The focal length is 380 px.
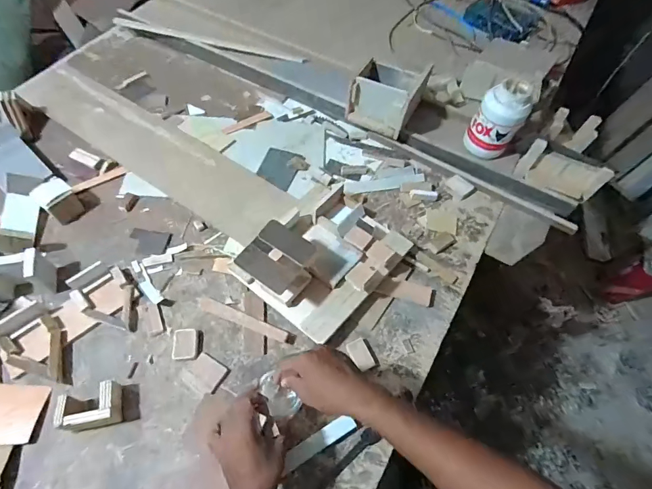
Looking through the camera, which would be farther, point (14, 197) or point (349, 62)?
point (349, 62)

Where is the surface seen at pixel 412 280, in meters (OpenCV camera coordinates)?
(0.170, 0.074, 0.771)

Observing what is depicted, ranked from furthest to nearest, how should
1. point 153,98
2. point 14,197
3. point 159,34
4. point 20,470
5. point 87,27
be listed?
point 87,27 → point 159,34 → point 153,98 → point 14,197 → point 20,470

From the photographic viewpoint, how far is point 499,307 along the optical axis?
5.257 ft

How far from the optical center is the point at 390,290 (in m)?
0.74

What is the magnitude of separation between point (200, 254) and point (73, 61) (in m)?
0.76

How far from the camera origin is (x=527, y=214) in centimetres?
86.4

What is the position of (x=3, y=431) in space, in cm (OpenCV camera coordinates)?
(-50.8, 29.5, 56.8)

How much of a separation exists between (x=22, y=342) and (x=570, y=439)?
1730 millimetres

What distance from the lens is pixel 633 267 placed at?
5.445 ft

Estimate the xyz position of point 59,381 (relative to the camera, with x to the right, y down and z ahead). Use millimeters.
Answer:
(-455, 234, 623)

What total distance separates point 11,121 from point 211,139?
45.3 cm

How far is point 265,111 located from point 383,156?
0.33 m

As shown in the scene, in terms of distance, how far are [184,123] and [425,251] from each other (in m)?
0.66

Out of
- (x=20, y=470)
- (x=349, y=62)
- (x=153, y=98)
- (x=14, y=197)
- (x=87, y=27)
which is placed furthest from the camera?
(x=87, y=27)

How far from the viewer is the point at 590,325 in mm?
1622

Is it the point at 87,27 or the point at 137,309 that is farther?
the point at 87,27

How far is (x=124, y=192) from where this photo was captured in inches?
32.93

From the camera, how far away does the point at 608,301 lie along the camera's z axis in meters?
1.70

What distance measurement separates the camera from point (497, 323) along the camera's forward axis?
5.238 feet

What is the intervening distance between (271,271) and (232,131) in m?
0.49

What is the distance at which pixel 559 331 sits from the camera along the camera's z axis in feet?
5.32

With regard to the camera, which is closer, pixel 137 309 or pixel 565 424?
pixel 137 309
